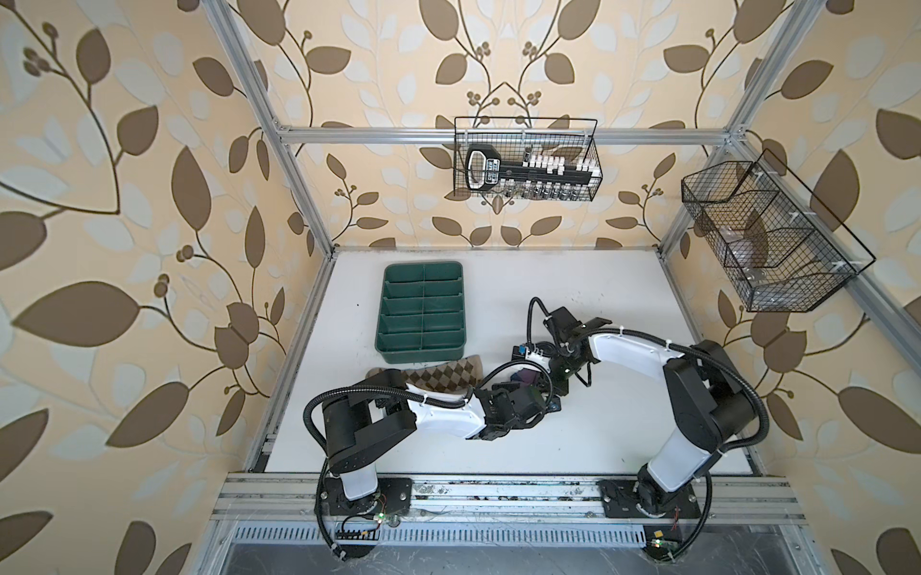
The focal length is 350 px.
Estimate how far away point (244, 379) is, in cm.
84.5
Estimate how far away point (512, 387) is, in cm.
78.8
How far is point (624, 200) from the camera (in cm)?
111.0
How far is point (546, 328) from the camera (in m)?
0.805
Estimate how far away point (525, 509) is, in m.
0.742
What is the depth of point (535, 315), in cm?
82.3
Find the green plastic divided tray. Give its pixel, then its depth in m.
(421, 317), 0.972 m
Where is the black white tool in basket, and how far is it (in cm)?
(548, 177), 84.2 cm
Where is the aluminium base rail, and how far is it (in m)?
(565, 511), 0.742 m
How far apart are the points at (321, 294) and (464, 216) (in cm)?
52.5
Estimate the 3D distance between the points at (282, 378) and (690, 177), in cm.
118.6
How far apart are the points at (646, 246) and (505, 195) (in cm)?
64.8
